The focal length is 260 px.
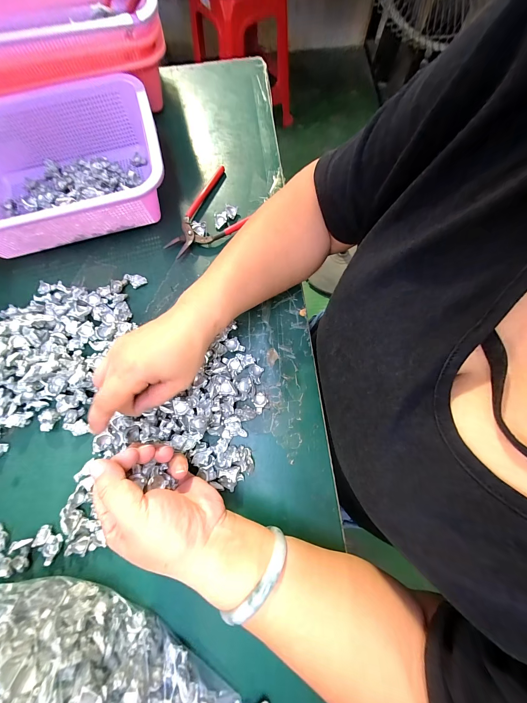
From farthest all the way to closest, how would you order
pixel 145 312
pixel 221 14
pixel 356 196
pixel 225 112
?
pixel 221 14 > pixel 225 112 > pixel 145 312 > pixel 356 196

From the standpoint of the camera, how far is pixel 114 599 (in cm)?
22.3

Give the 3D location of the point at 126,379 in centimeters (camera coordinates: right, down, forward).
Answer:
(-10.7, 2.2, 19.5)

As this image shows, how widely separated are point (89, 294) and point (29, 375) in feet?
0.36

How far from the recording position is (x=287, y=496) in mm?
259

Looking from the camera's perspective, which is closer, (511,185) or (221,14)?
(511,185)

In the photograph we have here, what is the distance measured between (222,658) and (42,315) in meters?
0.39

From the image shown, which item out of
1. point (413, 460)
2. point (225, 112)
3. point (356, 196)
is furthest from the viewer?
point (225, 112)

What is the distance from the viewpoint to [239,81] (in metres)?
0.42

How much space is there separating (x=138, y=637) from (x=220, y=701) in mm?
90

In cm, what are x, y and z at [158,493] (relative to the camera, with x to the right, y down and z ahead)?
(-7.7, 10.4, 18.3)

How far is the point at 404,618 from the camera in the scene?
0.615 ft

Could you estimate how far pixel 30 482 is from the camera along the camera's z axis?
0.867 ft

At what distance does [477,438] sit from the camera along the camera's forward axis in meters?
0.15

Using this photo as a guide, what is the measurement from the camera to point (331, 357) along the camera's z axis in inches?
9.64

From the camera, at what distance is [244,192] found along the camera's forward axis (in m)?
0.37

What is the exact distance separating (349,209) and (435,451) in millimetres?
208

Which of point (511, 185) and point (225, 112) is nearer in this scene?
point (511, 185)

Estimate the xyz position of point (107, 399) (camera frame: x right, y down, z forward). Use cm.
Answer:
(-12.2, 3.7, 19.6)

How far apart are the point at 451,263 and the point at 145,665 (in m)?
0.38

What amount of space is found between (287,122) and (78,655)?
187.1 cm

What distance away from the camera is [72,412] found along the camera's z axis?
0.28m

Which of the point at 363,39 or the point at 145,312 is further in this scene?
the point at 363,39
